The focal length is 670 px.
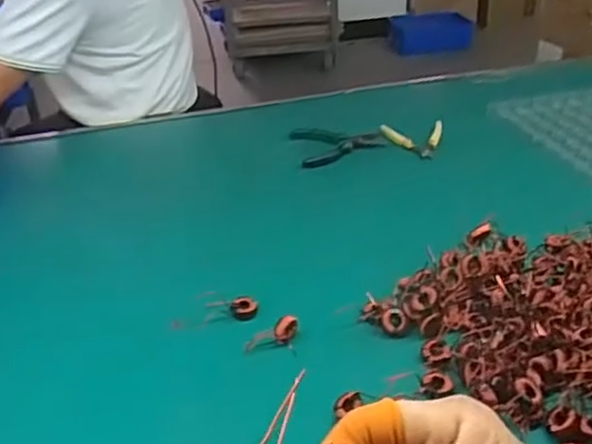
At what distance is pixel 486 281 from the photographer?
0.661 meters

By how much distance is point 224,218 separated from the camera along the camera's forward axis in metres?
0.945

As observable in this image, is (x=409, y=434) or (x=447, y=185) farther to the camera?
(x=447, y=185)

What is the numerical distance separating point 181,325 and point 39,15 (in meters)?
0.629

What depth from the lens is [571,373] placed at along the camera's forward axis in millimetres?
554

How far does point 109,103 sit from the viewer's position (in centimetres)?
121.0

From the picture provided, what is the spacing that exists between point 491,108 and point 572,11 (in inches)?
28.55

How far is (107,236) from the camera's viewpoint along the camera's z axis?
984 mm

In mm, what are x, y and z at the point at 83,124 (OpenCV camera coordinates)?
(-383, -175, 1215)

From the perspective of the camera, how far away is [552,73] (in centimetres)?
123.5

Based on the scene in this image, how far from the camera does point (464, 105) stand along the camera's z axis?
3.728ft

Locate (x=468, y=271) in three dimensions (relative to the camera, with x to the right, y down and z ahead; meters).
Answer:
(0.172, 0.050, 0.671)

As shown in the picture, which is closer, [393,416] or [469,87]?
[393,416]

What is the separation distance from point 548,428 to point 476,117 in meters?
0.661

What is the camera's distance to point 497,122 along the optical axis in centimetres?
107.7

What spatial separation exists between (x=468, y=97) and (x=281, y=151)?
36.7cm

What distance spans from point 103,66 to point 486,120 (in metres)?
0.646

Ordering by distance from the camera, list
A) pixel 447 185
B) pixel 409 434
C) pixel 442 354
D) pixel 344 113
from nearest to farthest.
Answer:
pixel 409 434 < pixel 442 354 < pixel 447 185 < pixel 344 113

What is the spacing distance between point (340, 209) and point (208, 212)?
19.5 centimetres

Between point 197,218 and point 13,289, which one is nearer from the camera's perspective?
point 13,289

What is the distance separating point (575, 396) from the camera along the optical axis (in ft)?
1.791

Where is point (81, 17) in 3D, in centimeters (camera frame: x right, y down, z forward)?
(-34.5, -32.8, 108.4)

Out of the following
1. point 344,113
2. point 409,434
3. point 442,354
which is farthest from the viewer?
point 344,113
